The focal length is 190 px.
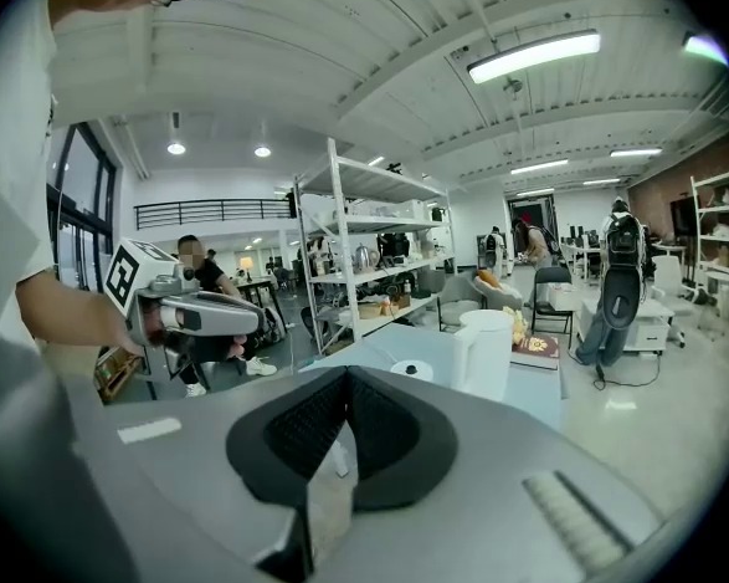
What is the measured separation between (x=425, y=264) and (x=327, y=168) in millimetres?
1292

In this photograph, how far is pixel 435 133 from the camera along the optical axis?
2272 millimetres

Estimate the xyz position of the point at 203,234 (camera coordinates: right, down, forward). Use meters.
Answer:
(-5.416, -1.845, 4.873)

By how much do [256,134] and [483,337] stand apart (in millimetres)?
6569

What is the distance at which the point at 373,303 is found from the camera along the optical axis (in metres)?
1.59

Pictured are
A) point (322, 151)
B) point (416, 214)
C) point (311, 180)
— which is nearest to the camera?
point (311, 180)

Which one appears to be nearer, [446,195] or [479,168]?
[446,195]

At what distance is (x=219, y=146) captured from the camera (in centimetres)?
370.8

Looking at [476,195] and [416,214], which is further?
[476,195]

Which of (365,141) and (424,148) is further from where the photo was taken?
(424,148)

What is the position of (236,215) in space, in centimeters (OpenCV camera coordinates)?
(-453.8, -265.4, 551.0)

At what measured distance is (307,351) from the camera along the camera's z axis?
184.4cm

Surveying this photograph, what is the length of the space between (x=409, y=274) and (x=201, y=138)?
6403mm

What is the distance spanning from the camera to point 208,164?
4.13 m

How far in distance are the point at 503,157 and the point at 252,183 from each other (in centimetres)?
770.3

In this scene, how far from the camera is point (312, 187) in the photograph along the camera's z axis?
149.9 cm

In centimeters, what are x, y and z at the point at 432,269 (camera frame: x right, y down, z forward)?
(111.3, -35.3, 297.7)

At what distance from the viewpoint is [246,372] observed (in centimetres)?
143.5

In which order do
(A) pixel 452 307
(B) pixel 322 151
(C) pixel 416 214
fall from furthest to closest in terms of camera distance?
(B) pixel 322 151 → (A) pixel 452 307 → (C) pixel 416 214

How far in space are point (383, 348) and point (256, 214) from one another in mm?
7270

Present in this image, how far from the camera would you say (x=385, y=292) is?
90.97 inches

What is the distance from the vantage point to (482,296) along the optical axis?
1.80 meters

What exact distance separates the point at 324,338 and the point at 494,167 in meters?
5.19
